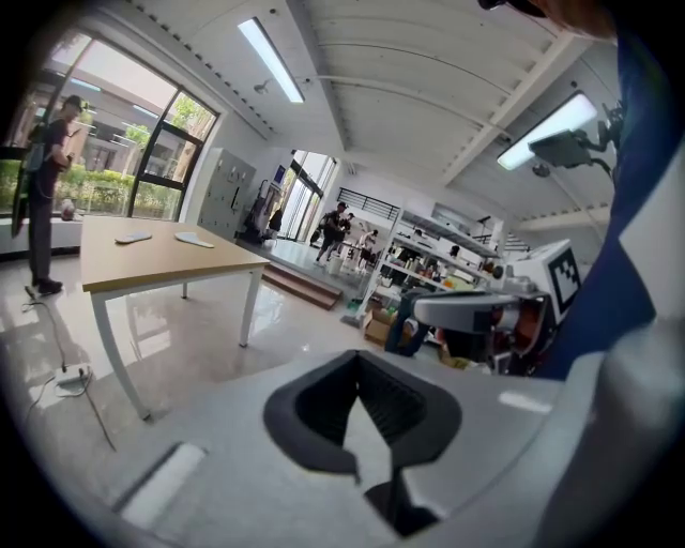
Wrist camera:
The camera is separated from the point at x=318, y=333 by 1.7m.
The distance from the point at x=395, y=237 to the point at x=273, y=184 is 3.5m.
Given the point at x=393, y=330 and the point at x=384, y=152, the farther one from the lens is the point at x=384, y=152.
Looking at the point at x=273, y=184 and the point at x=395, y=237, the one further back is the point at x=273, y=184.
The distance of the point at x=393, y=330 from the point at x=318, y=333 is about 0.8m.
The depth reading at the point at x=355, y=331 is 2.1m.
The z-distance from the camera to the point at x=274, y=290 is 2.3m.
